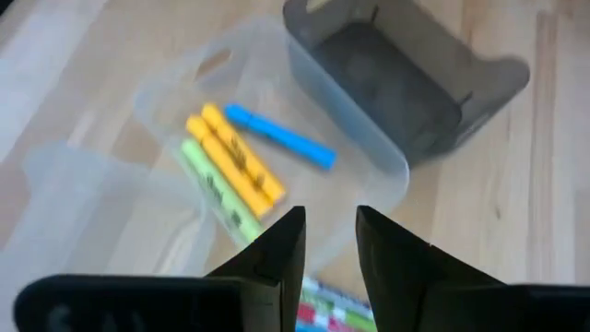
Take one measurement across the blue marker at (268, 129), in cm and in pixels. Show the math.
True size ≈ 12.1 cm
Endpoints: (226, 108), (334, 162)
Apparent size = sqrt((334 - 226)^2 + (162 - 108)^2) = 121 px
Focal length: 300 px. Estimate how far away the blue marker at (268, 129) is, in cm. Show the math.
Depth = focal length * true size / apparent size = 300 * 12.1 / 121 = 30.0 cm
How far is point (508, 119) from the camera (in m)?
0.334
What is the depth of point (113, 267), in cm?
26.8
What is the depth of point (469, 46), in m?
0.362
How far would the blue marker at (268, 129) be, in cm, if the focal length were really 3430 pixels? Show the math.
Depth = focal length * true size / apparent size = 3430 * 12.1 / 121 = 343.0 cm
